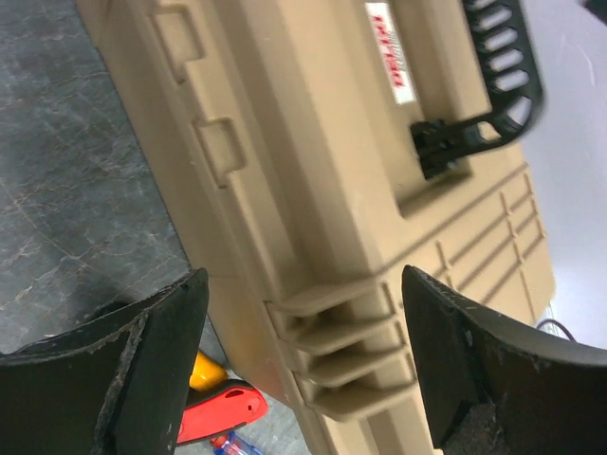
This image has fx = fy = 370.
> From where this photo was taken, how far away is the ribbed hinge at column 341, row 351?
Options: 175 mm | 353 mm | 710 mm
175 mm
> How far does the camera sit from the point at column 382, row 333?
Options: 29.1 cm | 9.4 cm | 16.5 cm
16.5 cm
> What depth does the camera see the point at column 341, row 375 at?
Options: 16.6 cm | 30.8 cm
16.6 cm
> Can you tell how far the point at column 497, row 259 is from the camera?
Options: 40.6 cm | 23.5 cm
23.5 cm
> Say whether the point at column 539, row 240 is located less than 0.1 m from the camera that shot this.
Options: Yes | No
No
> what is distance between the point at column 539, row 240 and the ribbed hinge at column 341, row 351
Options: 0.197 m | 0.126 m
0.197 m
